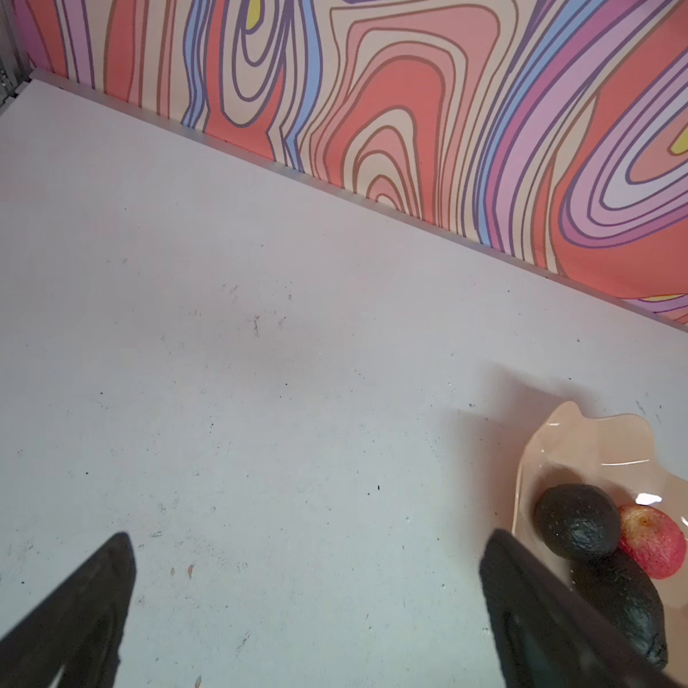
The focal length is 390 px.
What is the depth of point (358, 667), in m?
0.285
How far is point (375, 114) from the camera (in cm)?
44.9
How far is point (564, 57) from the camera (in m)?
0.381
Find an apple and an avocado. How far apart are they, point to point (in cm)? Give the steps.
Apple: at (652, 538), depth: about 33.7 cm
Avocado: at (575, 517), depth: about 32.5 cm
Difference in the image plane: about 7.9 cm
Depth difference = 33.7 - 32.5 = 1.2 cm
Total distance = sqrt(difference in the image plane^2 + depth difference^2) = sqrt(7.9^2 + 1.2^2) = 8.0 cm
